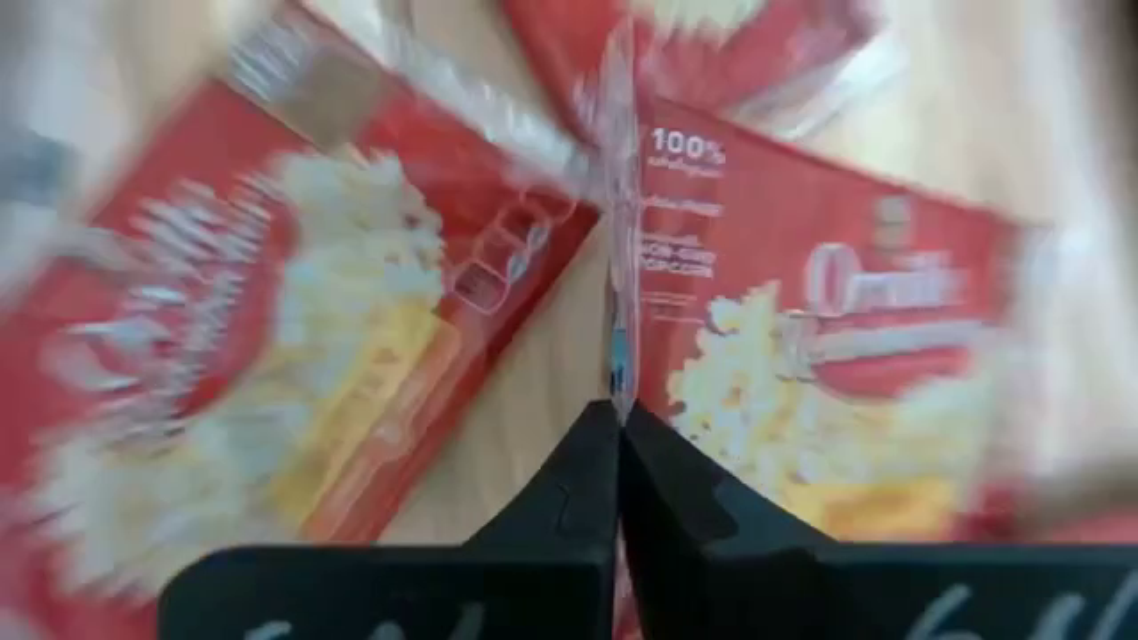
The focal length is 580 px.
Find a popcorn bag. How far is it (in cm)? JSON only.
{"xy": [255, 335], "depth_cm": 15.9}
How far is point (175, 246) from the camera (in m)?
0.158
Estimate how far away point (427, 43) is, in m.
0.177
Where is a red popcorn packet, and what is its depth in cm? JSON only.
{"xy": [729, 50], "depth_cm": 18.6}
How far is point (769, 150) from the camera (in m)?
0.184
